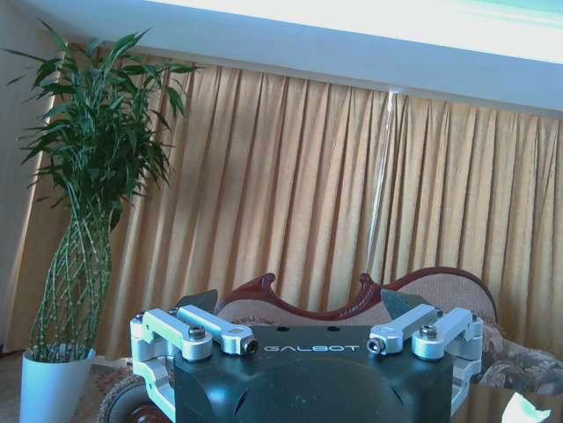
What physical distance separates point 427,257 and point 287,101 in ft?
5.231

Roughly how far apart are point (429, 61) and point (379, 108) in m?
0.635

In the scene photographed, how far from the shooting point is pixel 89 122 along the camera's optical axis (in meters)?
1.768

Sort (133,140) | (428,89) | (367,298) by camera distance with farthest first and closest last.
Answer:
(428,89), (367,298), (133,140)

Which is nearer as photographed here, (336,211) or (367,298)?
(367,298)

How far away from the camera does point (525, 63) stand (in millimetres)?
1908

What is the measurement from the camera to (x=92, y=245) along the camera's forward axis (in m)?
1.801

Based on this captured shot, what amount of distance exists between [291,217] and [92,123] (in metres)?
1.412

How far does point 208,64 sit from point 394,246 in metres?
1.985

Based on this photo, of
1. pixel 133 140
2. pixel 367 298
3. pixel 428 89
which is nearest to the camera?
pixel 133 140

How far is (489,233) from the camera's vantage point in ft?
8.682

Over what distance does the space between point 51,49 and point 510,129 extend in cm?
350.1

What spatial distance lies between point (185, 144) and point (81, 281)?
3.991 feet

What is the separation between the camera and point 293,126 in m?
2.635

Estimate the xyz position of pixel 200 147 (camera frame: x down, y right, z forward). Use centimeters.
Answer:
(-51.4, -62.0, 260.7)

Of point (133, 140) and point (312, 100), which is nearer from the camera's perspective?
point (133, 140)

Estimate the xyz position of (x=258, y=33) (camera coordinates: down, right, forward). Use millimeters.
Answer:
(-1065, -143, 2019)

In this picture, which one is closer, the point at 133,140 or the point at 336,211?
the point at 133,140

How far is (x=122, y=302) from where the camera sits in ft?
8.105

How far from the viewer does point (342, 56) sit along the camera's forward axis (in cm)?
214.3

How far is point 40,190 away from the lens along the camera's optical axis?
98.76 inches

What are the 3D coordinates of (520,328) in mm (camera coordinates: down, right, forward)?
(829, 1757, 2537)

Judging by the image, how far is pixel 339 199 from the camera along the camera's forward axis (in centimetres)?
261.6
